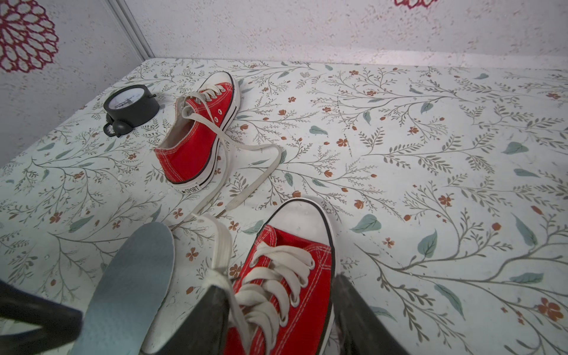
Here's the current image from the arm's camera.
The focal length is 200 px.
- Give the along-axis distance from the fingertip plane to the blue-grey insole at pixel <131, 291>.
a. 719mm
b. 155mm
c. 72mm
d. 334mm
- c
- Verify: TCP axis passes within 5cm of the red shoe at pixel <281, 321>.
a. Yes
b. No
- b
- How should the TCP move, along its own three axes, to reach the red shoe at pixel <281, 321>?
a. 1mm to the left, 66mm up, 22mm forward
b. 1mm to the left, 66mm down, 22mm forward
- b
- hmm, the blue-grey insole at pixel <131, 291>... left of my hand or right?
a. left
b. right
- a
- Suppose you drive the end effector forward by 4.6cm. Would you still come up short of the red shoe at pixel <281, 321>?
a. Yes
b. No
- b
